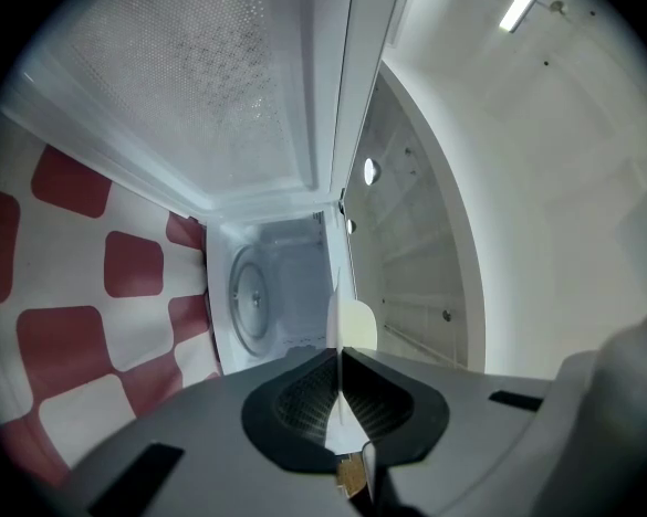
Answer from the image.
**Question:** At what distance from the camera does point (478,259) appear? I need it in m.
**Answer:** Around 0.991m.

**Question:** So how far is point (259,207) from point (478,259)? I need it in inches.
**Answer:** Straight line: 58.6in.

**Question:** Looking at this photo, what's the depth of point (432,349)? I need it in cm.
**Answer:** 292.6cm from the camera.

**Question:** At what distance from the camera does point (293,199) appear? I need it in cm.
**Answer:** Point (293,199) sits about 23.6cm away.

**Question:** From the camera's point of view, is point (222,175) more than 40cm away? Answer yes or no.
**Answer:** no

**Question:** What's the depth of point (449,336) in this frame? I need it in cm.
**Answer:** Around 243.8cm.

